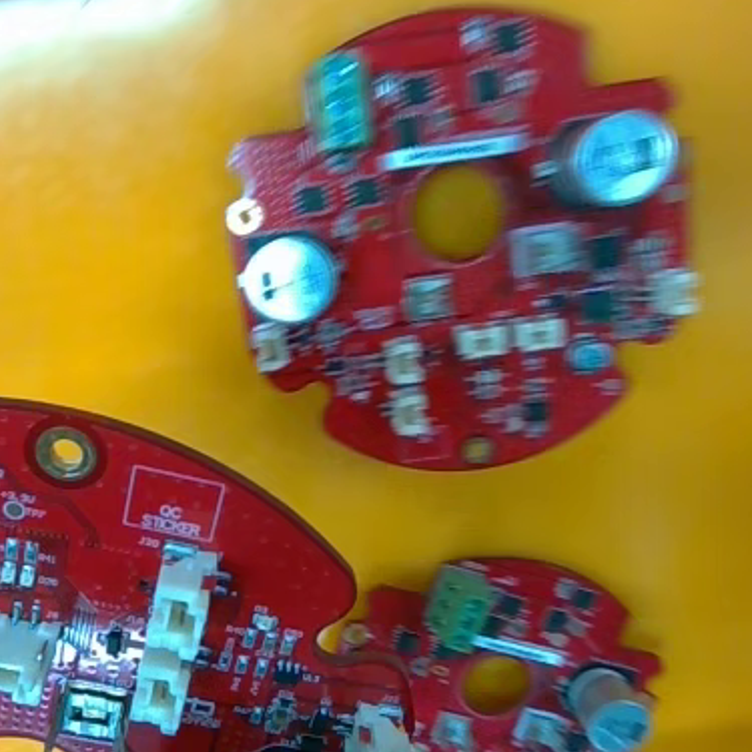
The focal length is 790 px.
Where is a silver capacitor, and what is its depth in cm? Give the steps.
Pixel: (622, 157)
Opposite edges: (615, 113), (615, 205)
Size in the image = 205 - 113 = 92 px
Real size ~ 1.6 cm
Distance from the camera = focal length * real size / size in the image = 790 * 1.6 / 92 = 13.7 cm
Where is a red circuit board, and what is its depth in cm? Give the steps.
Pixel: (422, 83)
Opposite edges: (437, 13), (487, 465)
Size in the image = sqrt((487 - 437)**2 + (465 - 13)**2) = 455 px
Real size ~ 9.1 cm
Distance from the camera = focal length * real size / size in the image = 790 * 9.1 / 455 = 15.8 cm
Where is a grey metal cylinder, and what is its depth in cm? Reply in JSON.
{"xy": [610, 710], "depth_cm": 19.9}
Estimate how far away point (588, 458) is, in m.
0.189
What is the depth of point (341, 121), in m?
0.143
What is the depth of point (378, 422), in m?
0.170
